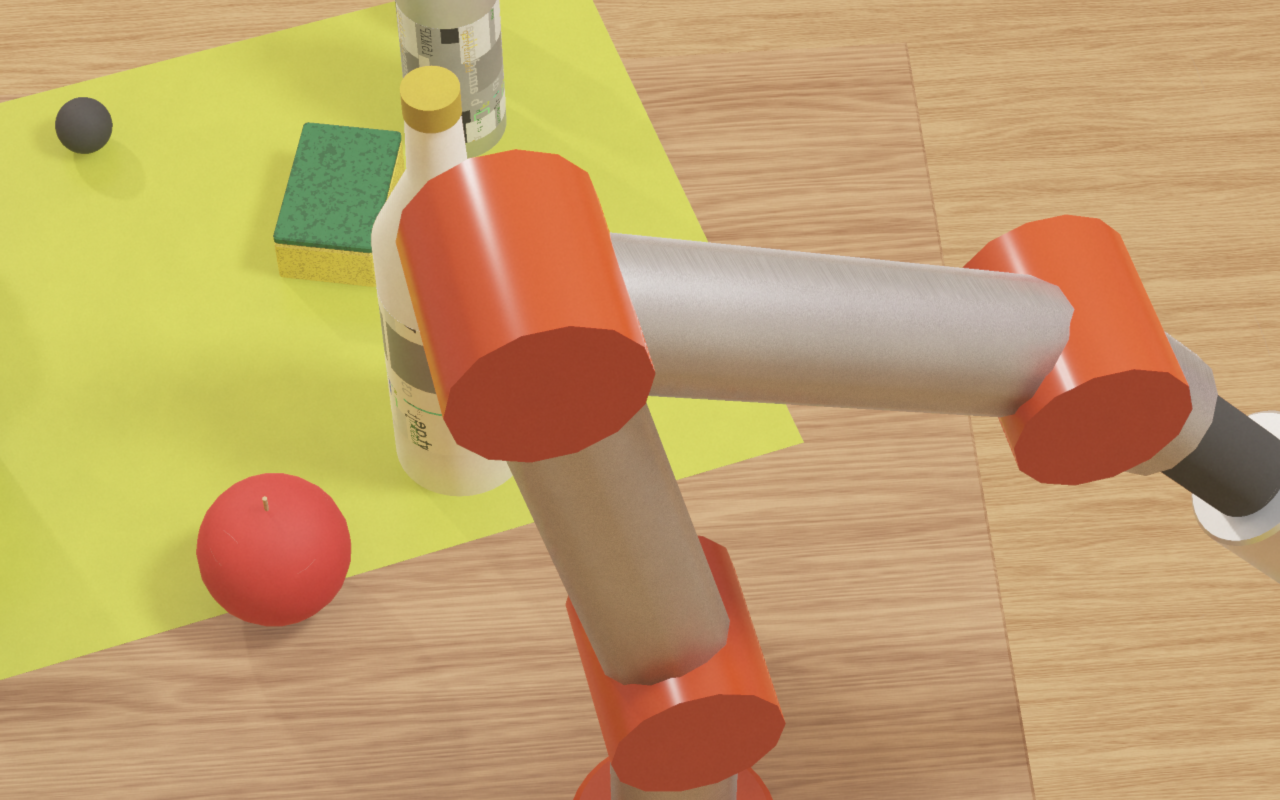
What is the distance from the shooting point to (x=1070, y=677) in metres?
2.713

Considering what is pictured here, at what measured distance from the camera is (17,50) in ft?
10.411

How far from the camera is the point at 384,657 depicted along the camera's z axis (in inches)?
65.68

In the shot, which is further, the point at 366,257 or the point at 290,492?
the point at 366,257

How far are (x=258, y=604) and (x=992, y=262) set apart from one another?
0.479 meters

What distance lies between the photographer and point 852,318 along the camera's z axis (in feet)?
4.125

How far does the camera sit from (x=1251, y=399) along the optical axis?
2.895 m

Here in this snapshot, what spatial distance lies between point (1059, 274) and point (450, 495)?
491 mm

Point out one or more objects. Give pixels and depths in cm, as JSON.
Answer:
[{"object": "sponge", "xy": [336, 202], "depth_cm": 181.1}]

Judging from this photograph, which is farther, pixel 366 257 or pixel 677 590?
pixel 366 257

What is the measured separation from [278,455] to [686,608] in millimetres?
464

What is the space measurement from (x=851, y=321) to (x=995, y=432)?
163.7cm

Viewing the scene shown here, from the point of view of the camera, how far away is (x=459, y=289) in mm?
1158

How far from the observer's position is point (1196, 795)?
264.2 cm

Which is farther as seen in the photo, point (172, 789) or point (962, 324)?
point (172, 789)

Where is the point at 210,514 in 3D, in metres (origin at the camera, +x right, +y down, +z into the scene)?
(-0.232, 0.062, 1.647)

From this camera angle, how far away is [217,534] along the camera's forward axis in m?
1.634

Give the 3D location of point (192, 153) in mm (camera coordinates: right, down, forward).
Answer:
(-277, -153, 1886)
